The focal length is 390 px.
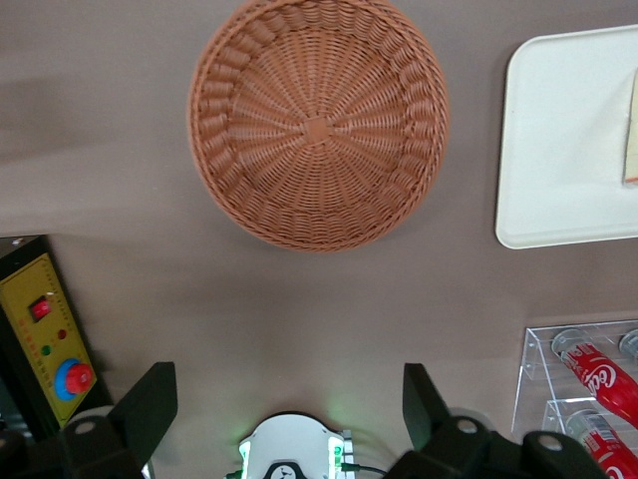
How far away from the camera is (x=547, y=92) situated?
0.47 meters

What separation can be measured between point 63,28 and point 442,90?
17.09 inches

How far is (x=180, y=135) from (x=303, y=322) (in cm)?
32.2

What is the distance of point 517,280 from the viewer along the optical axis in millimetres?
574

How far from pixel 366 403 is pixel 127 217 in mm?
488

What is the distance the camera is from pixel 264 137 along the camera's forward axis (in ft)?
1.57

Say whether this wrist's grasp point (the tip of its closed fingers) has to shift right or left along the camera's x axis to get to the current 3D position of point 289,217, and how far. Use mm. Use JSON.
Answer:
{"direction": "left", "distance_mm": 30}

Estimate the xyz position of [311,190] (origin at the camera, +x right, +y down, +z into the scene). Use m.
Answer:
(-0.013, -0.071, 0.505)

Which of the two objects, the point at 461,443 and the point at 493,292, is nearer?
the point at 461,443

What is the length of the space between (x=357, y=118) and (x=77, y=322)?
1.723ft

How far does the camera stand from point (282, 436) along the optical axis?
631 mm

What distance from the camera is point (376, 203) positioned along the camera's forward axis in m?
0.50

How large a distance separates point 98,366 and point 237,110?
0.48 meters

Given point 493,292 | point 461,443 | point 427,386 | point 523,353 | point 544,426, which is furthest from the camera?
point 544,426

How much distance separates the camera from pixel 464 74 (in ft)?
1.51

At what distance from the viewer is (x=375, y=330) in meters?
0.61

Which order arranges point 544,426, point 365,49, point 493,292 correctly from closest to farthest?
1. point 365,49
2. point 493,292
3. point 544,426

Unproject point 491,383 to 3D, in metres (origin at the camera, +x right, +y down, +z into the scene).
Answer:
(0.289, 0.236, 0.653)

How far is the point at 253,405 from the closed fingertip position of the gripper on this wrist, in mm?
567

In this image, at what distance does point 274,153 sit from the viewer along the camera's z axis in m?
0.49

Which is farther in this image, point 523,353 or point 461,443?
point 523,353

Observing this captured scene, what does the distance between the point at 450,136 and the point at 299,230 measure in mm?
226

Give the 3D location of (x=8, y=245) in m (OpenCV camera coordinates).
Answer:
(-0.407, 0.002, 0.500)

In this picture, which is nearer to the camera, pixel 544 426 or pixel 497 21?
pixel 497 21

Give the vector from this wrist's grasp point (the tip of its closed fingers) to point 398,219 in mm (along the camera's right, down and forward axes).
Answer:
(106, -84, 312)

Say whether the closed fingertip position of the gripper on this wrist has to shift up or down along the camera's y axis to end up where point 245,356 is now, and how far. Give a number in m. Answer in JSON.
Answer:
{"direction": "down", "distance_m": 0.130}

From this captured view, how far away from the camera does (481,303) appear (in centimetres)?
59.0
